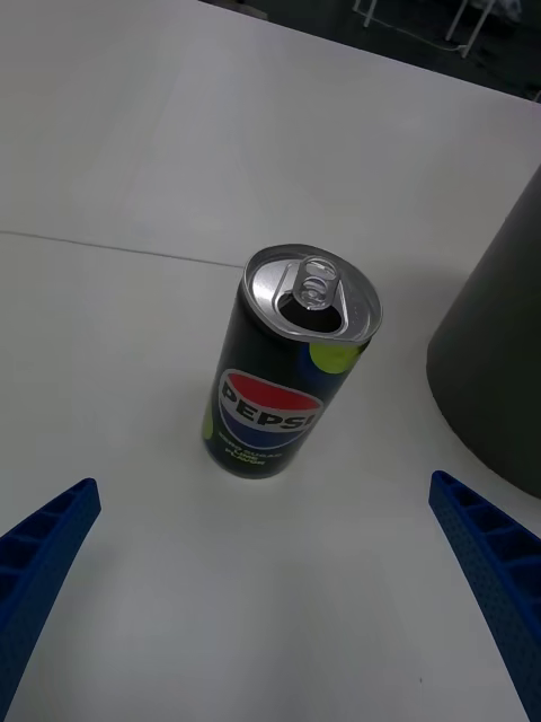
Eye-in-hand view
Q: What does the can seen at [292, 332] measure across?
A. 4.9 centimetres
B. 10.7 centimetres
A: A
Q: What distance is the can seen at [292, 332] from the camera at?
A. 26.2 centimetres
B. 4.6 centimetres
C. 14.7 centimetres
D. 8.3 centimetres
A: C
